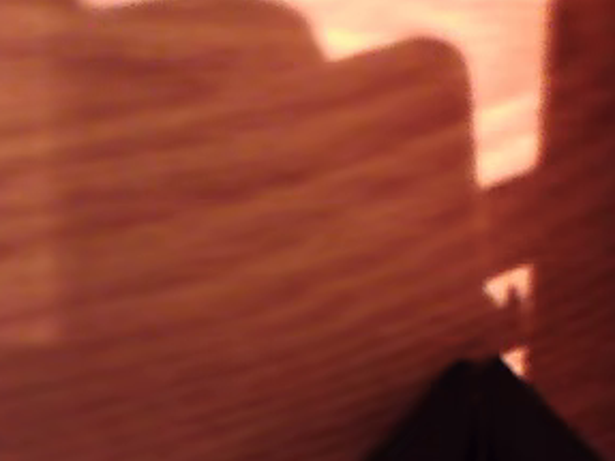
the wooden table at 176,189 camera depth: 12.0cm.
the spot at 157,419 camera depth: 12.4cm.
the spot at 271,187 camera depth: 12.4cm.
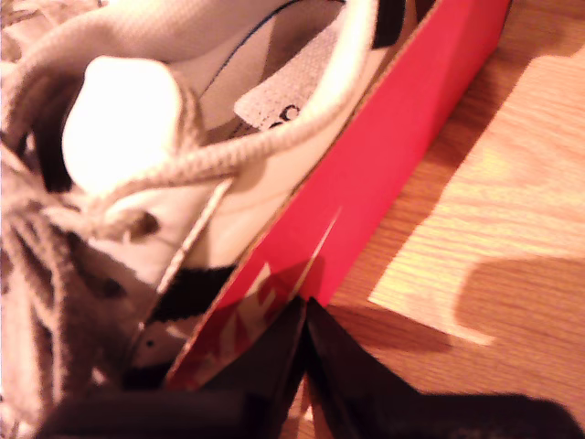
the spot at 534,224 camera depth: 16.3cm.
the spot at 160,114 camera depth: 8.4cm.
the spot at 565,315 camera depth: 15.0cm.
